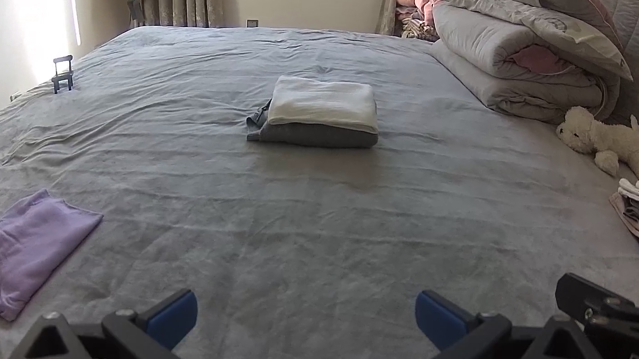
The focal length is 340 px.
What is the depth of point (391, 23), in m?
2.16
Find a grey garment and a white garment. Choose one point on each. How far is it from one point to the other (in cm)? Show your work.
Grey garment: at (298, 133), depth ≈ 55.8 cm
White garment: at (346, 105), depth ≈ 56.0 cm
Offset across the image ≈ 9.7 cm
Depth offset = 56.0 - 55.8 = 0.2 cm
Distance = √(offset across the image² + depth offset²) = √(9.7² + 0.2²) = 9.7 cm
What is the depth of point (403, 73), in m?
0.97
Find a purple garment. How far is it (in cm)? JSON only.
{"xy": [41, 229], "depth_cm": 35.7}
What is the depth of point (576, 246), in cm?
40.0
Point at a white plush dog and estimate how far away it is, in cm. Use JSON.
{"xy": [577, 125], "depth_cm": 63.1}
